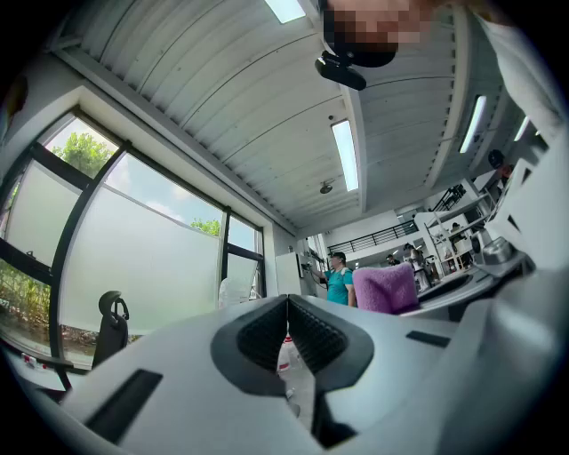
Tell me if pixel [287, 315] is nearer to the camera than 0.2 feet.
no
Tell me which of pixel [347, 222] and pixel [233, 253] sits nearer to the lens.
pixel [233, 253]
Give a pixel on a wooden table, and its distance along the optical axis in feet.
not in view
Which is closer: the purple cloth located at [387, 289], pixel [185, 311]?
the purple cloth located at [387, 289]
